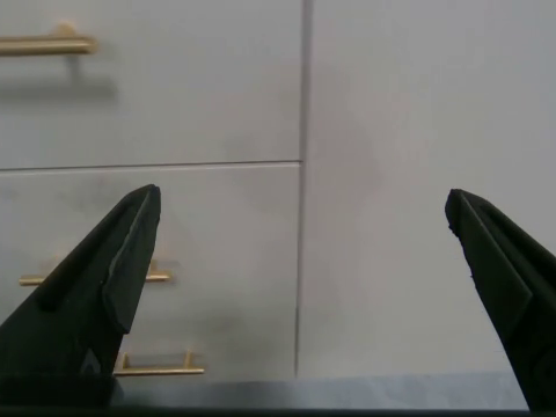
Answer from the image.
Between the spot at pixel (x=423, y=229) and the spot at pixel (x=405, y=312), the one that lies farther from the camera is the spot at pixel (x=405, y=312).
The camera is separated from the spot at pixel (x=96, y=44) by 23.5 cm.
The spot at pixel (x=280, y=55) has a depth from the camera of 24.5 cm.
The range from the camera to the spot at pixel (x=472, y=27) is 23.5 cm.
